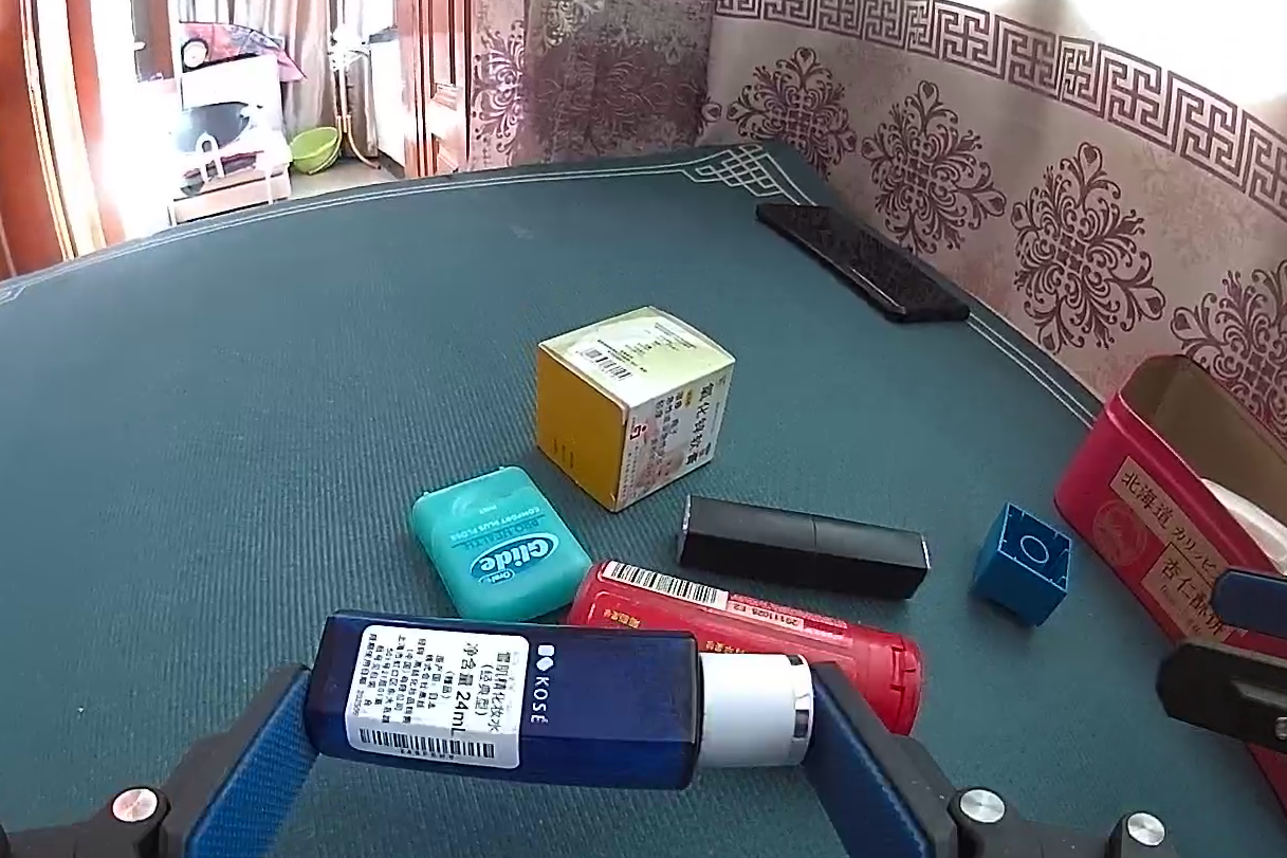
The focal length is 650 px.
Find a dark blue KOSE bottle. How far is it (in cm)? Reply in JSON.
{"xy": [521, 703], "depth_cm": 10.1}
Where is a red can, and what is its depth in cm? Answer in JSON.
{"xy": [765, 634], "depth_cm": 14.9}
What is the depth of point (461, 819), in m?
0.14
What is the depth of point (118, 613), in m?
0.17
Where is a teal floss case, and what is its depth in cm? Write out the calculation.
Location: (500, 544)
Edges: (440, 580), (558, 514)
Apparent size = sqrt((558 - 440)^2 + (580 - 514)^2) = 135 px
True size ≈ 4.0 cm
Distance from the camera = focal length * true size / apparent size = 650 * 4.0 / 135 = 19.3 cm
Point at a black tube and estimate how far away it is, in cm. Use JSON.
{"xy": [807, 546], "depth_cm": 18.5}
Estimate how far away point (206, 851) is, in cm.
6.4
